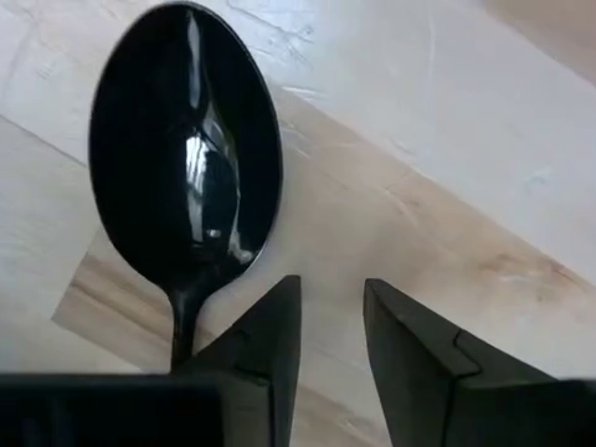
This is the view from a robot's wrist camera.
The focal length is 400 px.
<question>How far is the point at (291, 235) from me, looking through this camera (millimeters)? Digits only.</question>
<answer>110</answer>
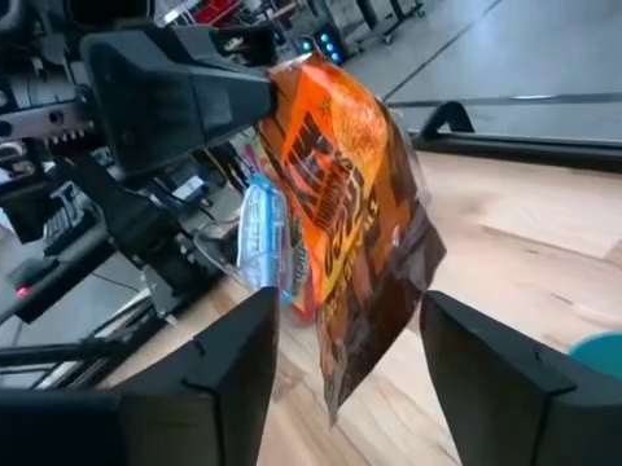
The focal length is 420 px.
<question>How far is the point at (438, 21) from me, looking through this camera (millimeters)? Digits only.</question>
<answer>4122</answer>
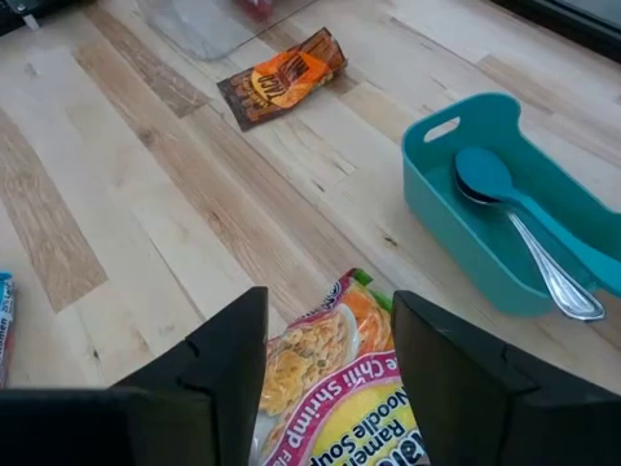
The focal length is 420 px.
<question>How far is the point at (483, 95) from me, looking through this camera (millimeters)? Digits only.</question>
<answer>318</answer>
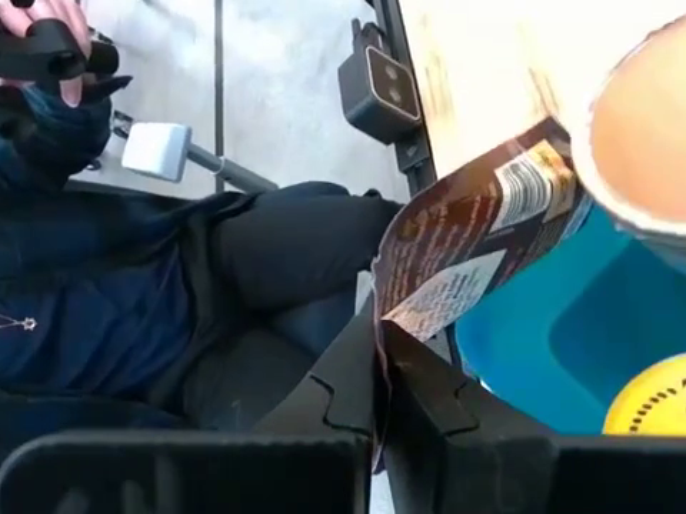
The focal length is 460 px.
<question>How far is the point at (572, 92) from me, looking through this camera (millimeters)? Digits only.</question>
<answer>246</answer>
